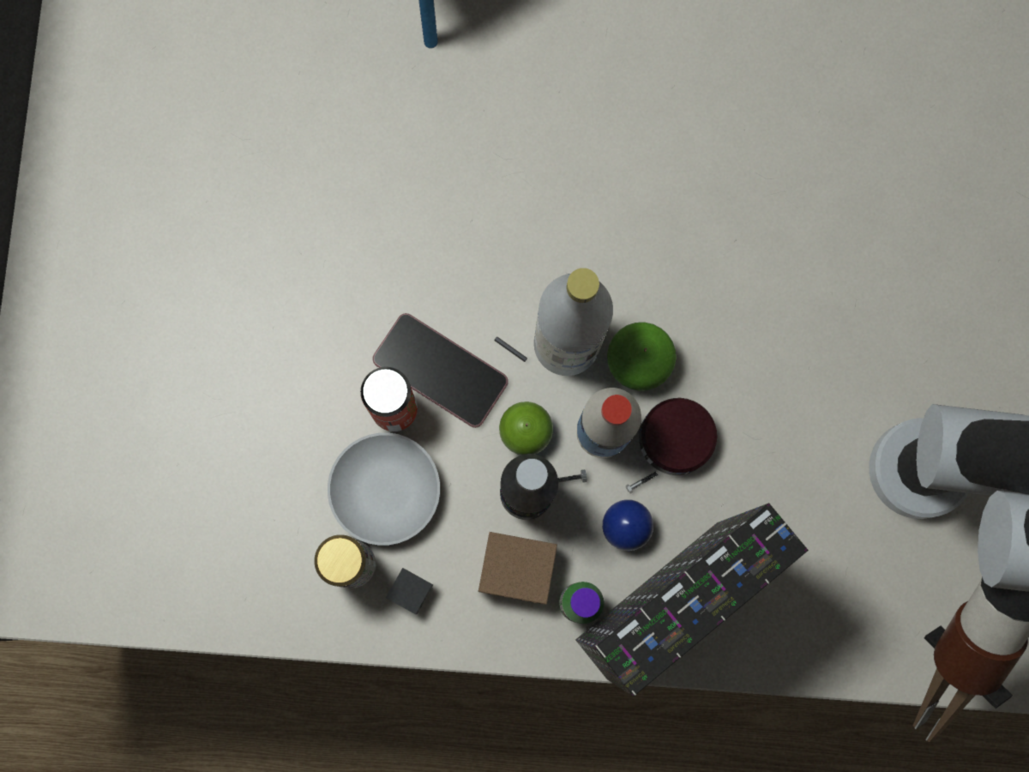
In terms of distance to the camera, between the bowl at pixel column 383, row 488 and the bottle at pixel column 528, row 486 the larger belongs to the bowl.
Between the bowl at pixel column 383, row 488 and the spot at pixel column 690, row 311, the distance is 0.41 m.
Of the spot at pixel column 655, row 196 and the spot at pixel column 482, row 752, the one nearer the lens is the spot at pixel column 655, row 196.
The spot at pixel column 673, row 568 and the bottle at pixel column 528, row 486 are 0.19 m apart.
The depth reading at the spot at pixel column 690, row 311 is 1.61 m.
